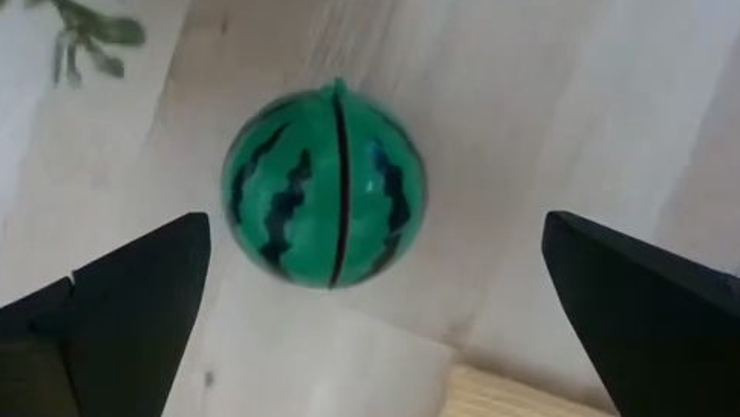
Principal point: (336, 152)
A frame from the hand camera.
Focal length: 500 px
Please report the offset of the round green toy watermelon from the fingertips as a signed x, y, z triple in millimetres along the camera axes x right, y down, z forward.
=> -13, -14, 20
